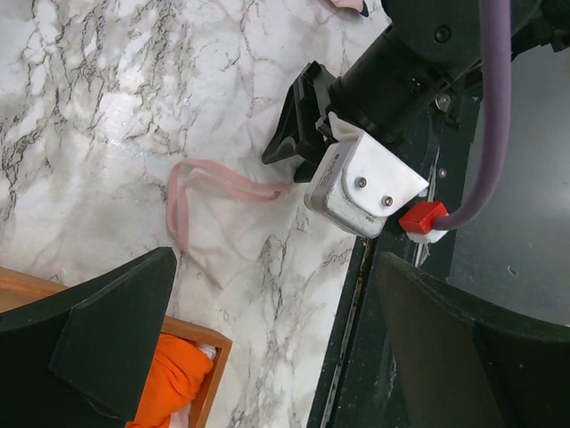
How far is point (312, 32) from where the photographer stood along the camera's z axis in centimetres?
38.3

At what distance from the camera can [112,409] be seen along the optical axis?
0.098 meters

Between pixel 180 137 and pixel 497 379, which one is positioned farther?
pixel 180 137

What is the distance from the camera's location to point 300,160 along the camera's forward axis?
35.3cm

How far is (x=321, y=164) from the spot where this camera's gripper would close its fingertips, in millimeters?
71

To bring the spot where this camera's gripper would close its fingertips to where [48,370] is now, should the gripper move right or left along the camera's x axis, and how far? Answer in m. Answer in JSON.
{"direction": "left", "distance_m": 0.044}

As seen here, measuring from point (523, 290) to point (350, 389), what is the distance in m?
0.334

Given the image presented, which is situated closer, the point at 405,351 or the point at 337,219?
the point at 405,351

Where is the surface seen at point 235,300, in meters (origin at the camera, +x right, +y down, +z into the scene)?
(-0.047, 0.074, 0.314)

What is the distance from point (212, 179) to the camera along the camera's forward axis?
1.032ft

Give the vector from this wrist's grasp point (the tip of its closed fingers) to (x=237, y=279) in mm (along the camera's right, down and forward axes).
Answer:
(-39, 37, 168)

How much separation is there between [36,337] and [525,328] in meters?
0.099

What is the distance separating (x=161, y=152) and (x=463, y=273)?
0.398 metres

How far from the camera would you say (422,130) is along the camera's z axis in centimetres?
45.0

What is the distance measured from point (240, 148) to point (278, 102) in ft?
0.217

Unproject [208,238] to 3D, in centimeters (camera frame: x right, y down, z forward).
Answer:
(-6.9, 1.8, 30.8)

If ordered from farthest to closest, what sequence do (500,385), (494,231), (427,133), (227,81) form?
1. (494,231)
2. (427,133)
3. (227,81)
4. (500,385)

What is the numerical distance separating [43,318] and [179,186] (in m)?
0.233

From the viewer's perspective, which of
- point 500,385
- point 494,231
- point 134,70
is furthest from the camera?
point 494,231

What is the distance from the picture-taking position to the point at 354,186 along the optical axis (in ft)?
0.561

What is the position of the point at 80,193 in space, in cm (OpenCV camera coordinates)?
(-15.8, -1.9, 26.5)

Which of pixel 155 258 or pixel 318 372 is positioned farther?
pixel 318 372

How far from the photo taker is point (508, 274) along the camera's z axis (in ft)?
1.652

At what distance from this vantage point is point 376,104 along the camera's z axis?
0.226 m

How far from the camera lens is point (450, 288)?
3.98 inches

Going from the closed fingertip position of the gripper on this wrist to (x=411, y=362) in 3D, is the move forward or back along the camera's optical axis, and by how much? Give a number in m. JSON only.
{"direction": "back", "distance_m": 0.043}

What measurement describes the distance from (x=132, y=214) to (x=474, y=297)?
257 mm
